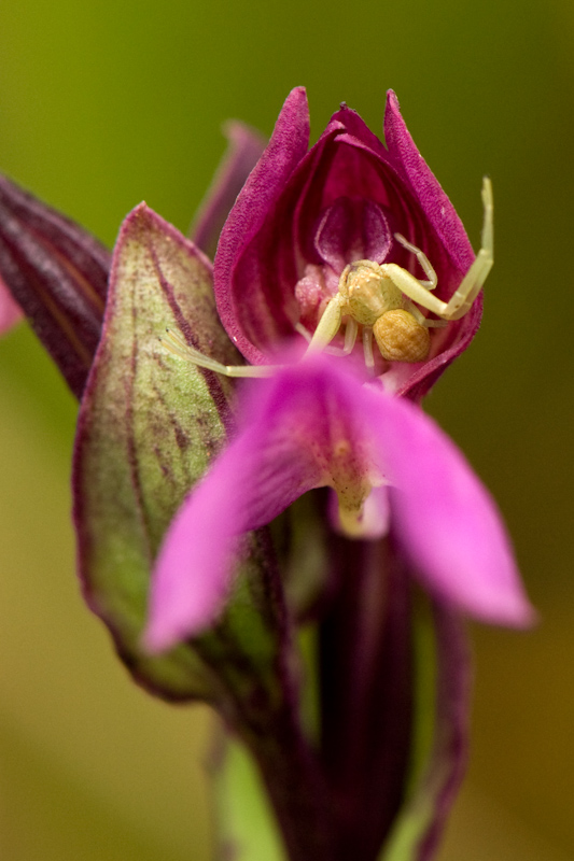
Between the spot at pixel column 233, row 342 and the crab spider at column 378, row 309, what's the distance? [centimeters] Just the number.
0.6
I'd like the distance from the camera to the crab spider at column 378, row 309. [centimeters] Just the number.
5.4
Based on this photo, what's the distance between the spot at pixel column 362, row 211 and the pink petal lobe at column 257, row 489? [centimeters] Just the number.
1.3
